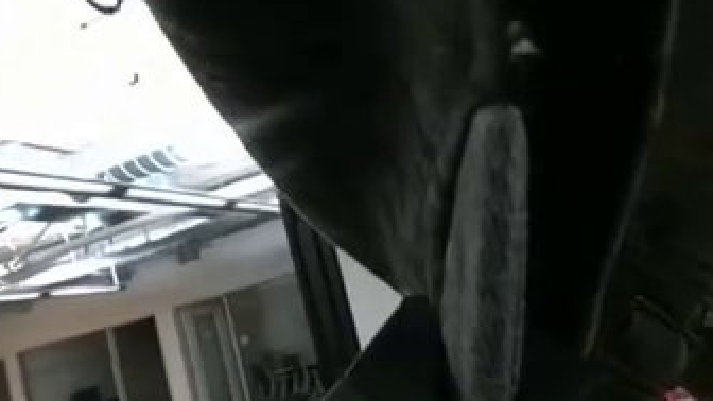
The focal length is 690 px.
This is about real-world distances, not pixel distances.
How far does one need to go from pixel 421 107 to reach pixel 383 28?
0.012 meters

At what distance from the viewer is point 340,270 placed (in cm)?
68.3

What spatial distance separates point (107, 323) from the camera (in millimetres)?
5407

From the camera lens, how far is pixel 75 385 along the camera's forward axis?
5298 mm

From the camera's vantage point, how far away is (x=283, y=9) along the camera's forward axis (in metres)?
0.099

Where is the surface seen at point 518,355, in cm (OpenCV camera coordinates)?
(1.9, 1.8, 7.7)

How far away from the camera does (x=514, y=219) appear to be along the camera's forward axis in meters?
0.079

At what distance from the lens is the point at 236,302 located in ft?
17.960

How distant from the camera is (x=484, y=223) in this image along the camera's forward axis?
0.079 m

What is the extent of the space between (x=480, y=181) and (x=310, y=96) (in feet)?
0.113

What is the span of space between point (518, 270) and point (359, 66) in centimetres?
3.8

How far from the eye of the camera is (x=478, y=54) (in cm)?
8.6

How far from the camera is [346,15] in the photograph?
9.7cm

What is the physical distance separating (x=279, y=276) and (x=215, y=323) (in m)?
0.621

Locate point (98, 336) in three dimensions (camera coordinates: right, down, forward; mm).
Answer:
(-2012, 1063, 5384)

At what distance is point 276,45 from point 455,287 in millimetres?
44

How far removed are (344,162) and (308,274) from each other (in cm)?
57.9

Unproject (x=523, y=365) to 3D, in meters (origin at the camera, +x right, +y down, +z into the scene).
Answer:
(0.019, 0.019, 0.076)
